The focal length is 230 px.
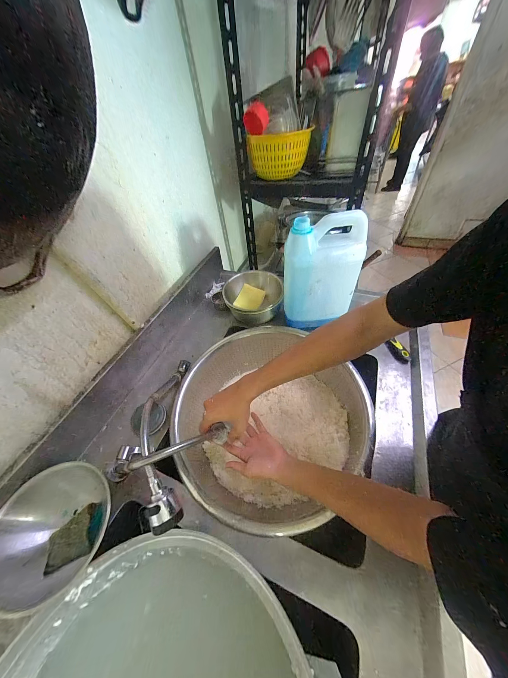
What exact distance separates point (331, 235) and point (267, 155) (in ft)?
1.136

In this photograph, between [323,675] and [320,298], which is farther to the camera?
[320,298]

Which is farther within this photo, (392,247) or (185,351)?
(392,247)

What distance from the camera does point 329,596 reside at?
347 mm

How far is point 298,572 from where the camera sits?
0.367 metres

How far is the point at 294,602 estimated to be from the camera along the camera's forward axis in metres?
0.345

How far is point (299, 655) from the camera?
296 mm

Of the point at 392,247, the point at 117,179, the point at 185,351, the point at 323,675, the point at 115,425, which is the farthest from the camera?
the point at 392,247

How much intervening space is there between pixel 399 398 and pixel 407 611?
34.8 cm

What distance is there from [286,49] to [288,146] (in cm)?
124.8

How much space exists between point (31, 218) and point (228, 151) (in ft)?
2.561

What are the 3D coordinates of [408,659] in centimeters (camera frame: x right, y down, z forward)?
(20.5, 42.3, 30.0)

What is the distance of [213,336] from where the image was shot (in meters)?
0.772

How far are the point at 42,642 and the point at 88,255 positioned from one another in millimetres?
651

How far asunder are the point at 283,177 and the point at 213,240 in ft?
1.058

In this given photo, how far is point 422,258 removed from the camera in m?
2.265

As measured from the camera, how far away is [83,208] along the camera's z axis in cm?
44.2

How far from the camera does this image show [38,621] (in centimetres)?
35.2

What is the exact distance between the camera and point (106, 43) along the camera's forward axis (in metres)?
0.467

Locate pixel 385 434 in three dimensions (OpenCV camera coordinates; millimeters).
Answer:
(285, 206, 490)

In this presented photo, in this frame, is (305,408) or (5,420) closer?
(5,420)

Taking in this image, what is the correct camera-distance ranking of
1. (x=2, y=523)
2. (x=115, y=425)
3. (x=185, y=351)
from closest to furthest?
(x=2, y=523) < (x=115, y=425) < (x=185, y=351)

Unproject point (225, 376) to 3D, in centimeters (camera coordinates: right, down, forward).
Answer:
(-8.9, 11.8, 70.7)
